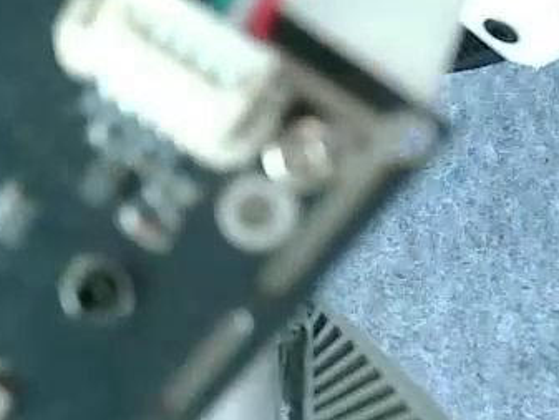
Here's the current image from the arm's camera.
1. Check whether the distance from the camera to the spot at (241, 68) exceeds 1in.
yes
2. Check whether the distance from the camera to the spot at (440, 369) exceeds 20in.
no
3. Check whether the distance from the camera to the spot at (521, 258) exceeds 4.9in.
yes
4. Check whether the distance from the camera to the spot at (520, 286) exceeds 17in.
no
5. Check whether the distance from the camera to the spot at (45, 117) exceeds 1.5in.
yes
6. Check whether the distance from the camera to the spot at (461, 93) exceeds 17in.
no
